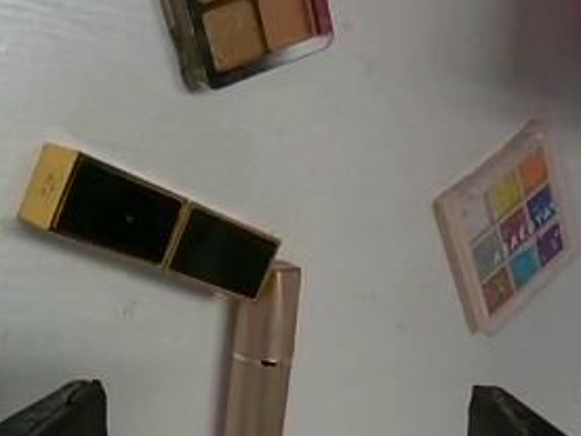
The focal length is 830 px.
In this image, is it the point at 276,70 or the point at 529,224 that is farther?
the point at 529,224

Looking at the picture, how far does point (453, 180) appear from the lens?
1.118 ft

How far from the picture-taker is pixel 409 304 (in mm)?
337

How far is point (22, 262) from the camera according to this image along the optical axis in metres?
0.236

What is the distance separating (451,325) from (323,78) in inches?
5.05

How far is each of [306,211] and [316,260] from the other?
1.9cm

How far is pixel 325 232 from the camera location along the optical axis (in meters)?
0.303

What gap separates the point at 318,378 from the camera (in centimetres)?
31.3

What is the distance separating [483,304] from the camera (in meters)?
0.361

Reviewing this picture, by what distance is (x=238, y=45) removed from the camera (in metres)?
0.262

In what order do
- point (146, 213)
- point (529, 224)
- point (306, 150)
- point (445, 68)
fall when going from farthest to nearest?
point (529, 224) → point (445, 68) → point (306, 150) → point (146, 213)

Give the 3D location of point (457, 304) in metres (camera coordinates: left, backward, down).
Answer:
(-0.073, -0.356, 0.038)

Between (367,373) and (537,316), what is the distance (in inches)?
4.36

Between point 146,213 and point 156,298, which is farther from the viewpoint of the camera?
point 156,298

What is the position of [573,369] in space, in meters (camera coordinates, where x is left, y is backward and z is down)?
(-0.148, -0.423, 0.079)

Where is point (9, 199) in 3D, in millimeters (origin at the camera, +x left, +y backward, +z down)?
(77, -231, -5)

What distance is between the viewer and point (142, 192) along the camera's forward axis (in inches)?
9.12

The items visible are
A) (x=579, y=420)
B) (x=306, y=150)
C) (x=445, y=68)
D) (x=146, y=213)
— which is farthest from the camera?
(x=579, y=420)

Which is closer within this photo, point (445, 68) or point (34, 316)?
point (34, 316)

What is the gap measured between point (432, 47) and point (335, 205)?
0.072 m

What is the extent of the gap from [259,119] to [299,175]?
0.086 feet

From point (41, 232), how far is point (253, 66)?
8.2cm

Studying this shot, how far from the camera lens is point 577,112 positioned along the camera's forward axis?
383 mm
